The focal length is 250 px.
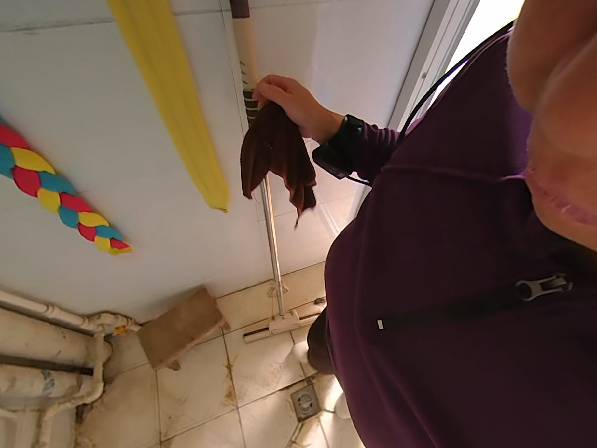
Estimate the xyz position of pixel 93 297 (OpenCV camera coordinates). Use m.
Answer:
(-0.739, 0.264, 0.918)

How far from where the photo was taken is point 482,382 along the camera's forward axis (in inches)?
6.18

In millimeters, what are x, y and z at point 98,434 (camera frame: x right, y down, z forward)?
(-777, 817, 987)

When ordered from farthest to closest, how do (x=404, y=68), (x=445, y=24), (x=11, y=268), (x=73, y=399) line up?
1. (x=73, y=399)
2. (x=11, y=268)
3. (x=404, y=68)
4. (x=445, y=24)

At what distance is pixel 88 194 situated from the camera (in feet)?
1.98

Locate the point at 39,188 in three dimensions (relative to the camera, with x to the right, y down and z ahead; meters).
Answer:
(-0.499, -0.069, 0.491)

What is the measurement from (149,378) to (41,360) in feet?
1.26

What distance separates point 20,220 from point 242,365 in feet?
3.11

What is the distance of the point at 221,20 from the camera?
43.7 cm

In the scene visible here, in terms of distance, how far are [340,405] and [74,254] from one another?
1122 mm

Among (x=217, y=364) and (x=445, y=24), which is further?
(x=217, y=364)

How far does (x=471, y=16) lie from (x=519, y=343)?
2.268ft

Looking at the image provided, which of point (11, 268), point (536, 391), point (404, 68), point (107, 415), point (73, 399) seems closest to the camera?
point (536, 391)

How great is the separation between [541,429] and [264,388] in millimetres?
1192

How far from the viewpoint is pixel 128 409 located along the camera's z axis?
1.04m

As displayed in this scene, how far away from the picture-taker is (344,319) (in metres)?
0.30

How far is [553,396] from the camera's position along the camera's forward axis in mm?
130

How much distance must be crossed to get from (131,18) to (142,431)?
4.410 feet

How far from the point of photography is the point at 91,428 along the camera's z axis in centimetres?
99.4

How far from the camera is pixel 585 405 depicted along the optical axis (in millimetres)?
120

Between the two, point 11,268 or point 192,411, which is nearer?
point 11,268

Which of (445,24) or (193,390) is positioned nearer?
(445,24)

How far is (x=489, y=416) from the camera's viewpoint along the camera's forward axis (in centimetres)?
14.9
